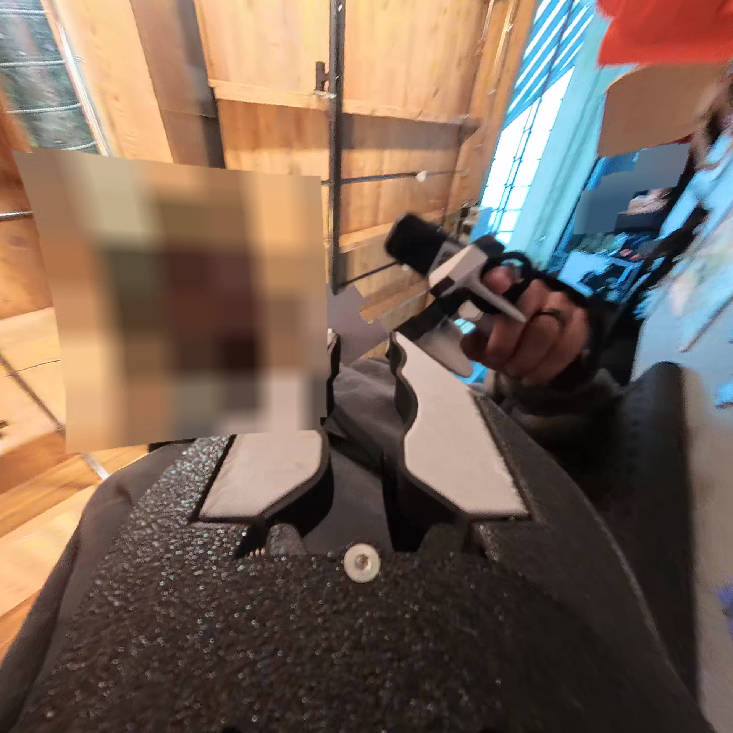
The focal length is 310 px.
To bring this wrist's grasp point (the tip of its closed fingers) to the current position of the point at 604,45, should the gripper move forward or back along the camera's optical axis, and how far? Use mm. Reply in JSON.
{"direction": "forward", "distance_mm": 342}

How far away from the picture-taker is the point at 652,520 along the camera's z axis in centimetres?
18.5

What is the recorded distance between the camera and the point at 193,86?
1.317m

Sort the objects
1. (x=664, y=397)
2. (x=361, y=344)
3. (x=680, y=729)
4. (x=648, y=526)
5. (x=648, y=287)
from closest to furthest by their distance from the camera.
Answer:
(x=680, y=729) → (x=361, y=344) → (x=648, y=526) → (x=664, y=397) → (x=648, y=287)

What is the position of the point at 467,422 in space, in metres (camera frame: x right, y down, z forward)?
(0.028, 0.015, 0.085)

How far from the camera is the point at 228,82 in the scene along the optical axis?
207.7cm

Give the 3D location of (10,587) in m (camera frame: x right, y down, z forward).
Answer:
(-2.511, 1.559, 2.167)

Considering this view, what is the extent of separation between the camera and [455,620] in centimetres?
4.5

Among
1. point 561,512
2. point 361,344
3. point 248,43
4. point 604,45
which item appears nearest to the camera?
point 561,512

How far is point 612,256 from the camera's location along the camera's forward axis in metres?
4.877

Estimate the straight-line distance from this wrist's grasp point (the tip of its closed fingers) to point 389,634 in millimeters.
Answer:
121

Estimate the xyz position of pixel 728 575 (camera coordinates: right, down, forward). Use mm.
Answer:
(161, 93, 137)

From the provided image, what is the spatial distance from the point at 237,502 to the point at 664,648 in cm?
19.5

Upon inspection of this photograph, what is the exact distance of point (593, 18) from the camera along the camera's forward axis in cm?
406.4

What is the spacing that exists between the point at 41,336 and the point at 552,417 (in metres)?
2.684

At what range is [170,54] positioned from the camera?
131.7 centimetres

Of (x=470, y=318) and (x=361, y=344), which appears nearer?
(x=361, y=344)

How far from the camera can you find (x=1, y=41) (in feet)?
3.312

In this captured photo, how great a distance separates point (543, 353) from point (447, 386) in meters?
0.168

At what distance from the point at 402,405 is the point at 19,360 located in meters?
2.706

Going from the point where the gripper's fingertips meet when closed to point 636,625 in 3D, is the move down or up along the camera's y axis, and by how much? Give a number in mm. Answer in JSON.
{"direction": "down", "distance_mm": 55}

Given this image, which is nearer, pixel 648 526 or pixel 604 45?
pixel 648 526

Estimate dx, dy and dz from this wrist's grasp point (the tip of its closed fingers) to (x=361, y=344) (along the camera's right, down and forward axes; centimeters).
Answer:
(-0.2, 0.4, 0.1)

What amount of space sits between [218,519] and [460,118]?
539.6cm

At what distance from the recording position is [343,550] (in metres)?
0.239

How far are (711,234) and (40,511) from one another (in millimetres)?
3697
